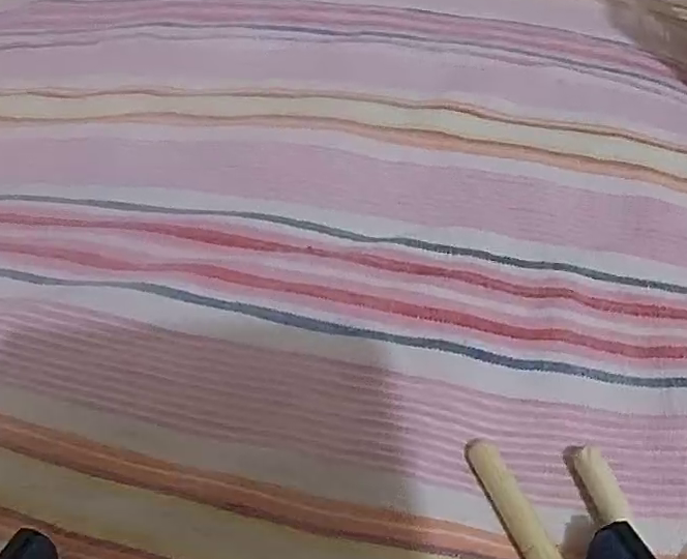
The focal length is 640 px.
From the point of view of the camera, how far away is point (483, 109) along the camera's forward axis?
0.671 feet

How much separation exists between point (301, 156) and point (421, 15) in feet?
0.379

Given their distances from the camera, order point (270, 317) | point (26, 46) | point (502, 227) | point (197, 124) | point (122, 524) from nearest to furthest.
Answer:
point (122, 524), point (270, 317), point (502, 227), point (197, 124), point (26, 46)

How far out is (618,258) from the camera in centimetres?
15.7

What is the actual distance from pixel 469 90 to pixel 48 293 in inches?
5.89

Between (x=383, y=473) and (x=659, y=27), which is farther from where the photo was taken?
(x=659, y=27)

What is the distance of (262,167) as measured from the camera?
0.182 m

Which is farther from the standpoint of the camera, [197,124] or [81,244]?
[197,124]

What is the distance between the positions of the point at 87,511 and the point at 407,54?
192 millimetres

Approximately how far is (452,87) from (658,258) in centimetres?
9.4

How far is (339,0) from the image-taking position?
26.9 cm

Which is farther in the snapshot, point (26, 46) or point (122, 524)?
point (26, 46)

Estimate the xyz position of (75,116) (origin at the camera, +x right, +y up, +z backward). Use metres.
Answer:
(-0.094, 0.060, -0.208)

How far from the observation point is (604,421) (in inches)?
4.90

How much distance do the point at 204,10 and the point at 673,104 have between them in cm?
20.0

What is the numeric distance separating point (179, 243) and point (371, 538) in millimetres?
90

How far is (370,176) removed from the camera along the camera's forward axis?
179mm

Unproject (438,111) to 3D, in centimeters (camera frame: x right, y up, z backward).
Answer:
(3.1, 5.5, -20.2)

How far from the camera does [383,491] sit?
0.377 ft

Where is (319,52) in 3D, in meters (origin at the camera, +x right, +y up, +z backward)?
(-0.009, 0.087, -0.233)

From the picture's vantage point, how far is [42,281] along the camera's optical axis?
0.152m

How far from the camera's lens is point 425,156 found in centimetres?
18.5

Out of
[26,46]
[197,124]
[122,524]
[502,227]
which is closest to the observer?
[122,524]
